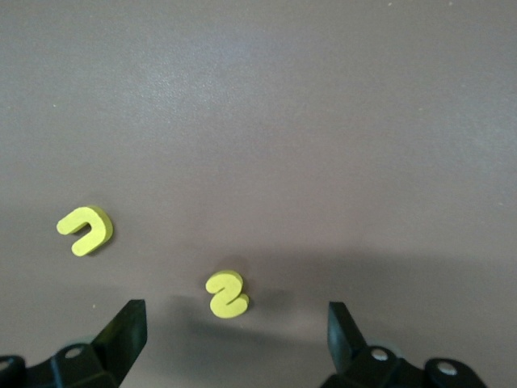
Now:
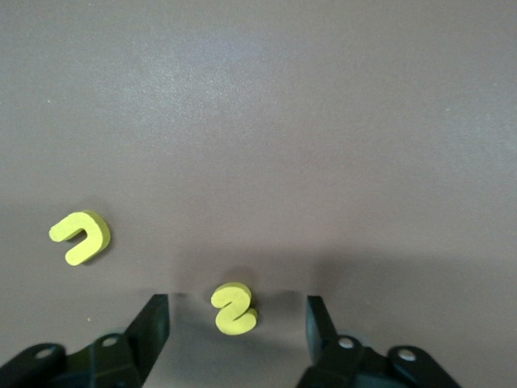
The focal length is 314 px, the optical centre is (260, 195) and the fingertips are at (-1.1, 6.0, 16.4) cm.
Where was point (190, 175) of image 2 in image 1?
[185, 172]
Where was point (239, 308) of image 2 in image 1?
[231, 293]
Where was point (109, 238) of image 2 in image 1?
[112, 231]
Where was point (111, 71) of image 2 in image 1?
[112, 77]
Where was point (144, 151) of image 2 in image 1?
[142, 150]
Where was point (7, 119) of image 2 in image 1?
[16, 122]
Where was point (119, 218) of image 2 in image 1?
[120, 213]
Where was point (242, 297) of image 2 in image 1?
[234, 283]
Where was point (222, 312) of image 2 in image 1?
[216, 297]
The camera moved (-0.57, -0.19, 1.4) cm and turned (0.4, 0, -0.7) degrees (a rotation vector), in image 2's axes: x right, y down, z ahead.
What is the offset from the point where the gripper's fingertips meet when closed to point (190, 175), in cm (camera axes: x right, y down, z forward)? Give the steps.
Same point in image 1: (185, 172)
Lens distortion: small
With the camera's turn undone = (185, 172) rotated by (-0.4, 0, 0.7) degrees = (185, 173)
Shift in x = 185 - 190 = -5 px, too small to triangulate
Estimated depth: about 16.0 cm
Right of the camera = (x - centre x) * depth / focal length = (190 - 260) * 16.0 / 314 = -3.6 cm
Down from the camera = (y - centre y) * depth / focal length = (175 - 195) * 16.0 / 314 = -1.0 cm
Offset = (right, down, depth) - fingertips = (-3.6, -1.0, 16.0) - (-1.1, 6.0, 16.4) = (-2.5, -7.0, -0.4) cm
Between the fingers? no
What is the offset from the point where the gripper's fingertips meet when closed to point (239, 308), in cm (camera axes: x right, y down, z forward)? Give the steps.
Same point in image 1: (231, 293)
Lens distortion: small, but the point shifts too little to triangulate reliably
Estimated depth: about 15.4 cm
Right of the camera = (x - centre x) * depth / focal length = (239 - 260) * 15.4 / 314 = -1.0 cm
Down from the camera = (y - centre y) * depth / focal length = (308 - 195) * 15.4 / 314 = 5.5 cm
Offset = (right, down, depth) - fingertips = (-1.0, 5.5, 15.4) - (-1.1, 6.0, 16.4) = (0.1, -0.5, -1.0) cm
Between the fingers? yes
